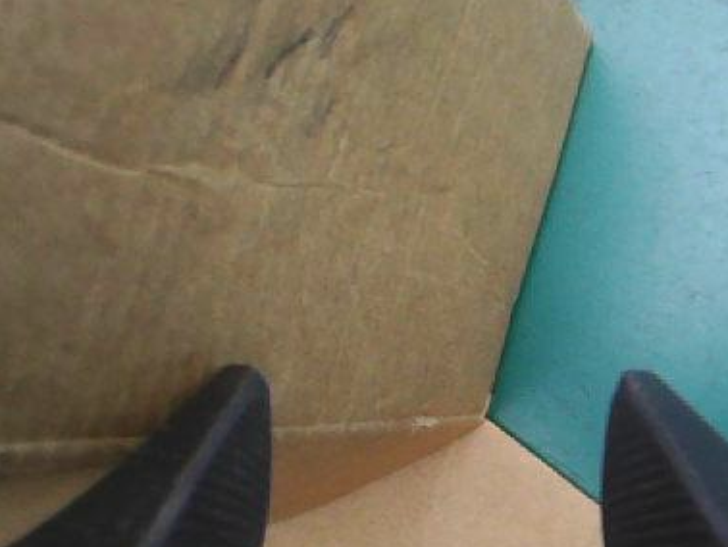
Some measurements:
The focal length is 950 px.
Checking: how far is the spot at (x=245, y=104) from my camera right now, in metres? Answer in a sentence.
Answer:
The distance from the camera to the spot at (x=245, y=104) is 0.113 m.
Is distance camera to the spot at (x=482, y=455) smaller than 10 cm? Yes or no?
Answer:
No.
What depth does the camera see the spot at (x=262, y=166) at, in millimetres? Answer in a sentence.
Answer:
The spot at (x=262, y=166) sits 120 mm from the camera.
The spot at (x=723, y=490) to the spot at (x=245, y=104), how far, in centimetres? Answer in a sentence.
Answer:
The actual distance between the spot at (x=723, y=490) and the spot at (x=245, y=104) is close to 6.7 cm.
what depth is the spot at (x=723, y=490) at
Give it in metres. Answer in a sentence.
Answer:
Seen from the camera, the spot at (x=723, y=490) lies at a depth of 0.090 m.
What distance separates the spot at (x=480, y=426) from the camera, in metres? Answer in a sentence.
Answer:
The distance between the lens and the spot at (x=480, y=426) is 0.242 m.
